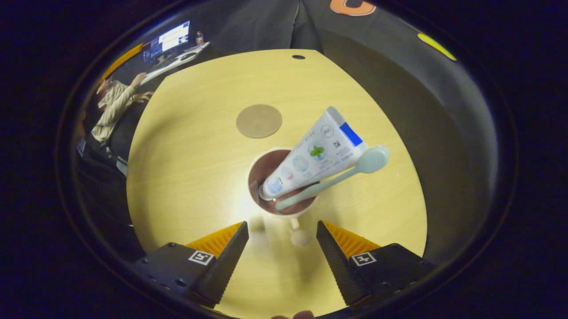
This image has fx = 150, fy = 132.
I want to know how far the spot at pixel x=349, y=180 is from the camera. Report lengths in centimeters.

23.6 cm.

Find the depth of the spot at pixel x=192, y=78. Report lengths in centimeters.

33.8 cm.

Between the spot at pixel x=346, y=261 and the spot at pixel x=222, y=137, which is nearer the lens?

The spot at pixel x=346, y=261.

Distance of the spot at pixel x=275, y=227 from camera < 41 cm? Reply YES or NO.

YES.

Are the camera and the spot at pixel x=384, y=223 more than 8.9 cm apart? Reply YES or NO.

YES.

